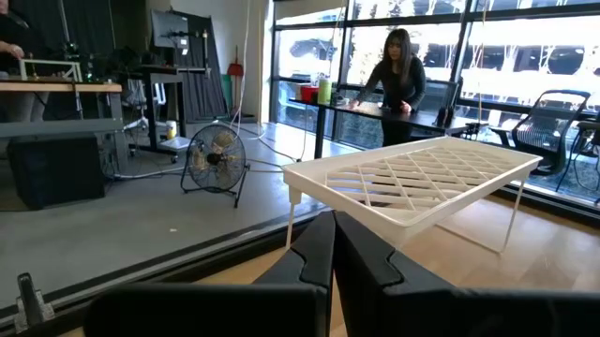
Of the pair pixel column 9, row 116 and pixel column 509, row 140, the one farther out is pixel column 509, row 140.
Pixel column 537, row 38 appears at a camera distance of 281 cm.
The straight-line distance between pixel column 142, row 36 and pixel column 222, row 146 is 271 cm.
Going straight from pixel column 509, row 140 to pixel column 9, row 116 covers 407 cm.
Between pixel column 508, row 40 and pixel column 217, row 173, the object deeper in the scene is pixel column 508, row 40.
